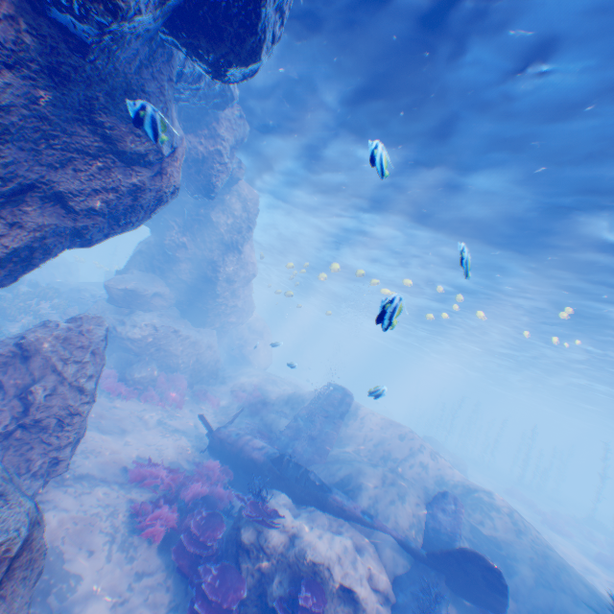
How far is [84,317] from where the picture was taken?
8.30 metres

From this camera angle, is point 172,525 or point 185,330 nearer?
point 172,525

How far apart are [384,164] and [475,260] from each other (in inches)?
565

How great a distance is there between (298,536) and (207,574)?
87.7 inches

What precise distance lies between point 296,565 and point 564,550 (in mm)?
16469

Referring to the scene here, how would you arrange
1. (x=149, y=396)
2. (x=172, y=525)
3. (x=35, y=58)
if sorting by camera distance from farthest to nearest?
(x=149, y=396), (x=172, y=525), (x=35, y=58)

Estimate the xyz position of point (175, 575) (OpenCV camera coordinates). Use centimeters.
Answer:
(-320, 650, 745)

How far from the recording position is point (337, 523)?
9.45 m

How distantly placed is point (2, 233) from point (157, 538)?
25.2ft

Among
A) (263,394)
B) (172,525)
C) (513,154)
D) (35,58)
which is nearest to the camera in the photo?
(35,58)

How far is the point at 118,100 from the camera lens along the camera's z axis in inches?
212

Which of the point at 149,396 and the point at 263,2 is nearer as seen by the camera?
the point at 263,2

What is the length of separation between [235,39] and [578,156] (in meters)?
9.24

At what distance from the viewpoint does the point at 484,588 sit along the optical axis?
25.8 ft

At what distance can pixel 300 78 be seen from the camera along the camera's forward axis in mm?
9688

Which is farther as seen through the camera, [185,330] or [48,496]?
[185,330]

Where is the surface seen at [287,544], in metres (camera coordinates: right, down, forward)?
(-0.50, 5.99, 7.74)

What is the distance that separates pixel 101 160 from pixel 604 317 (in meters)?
22.3

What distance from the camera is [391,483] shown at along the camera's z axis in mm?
10633

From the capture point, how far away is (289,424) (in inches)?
576

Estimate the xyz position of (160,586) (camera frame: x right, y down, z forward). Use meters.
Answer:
(-3.38, 6.45, 7.09)

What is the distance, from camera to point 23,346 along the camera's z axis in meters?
7.23

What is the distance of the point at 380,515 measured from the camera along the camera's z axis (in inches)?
377
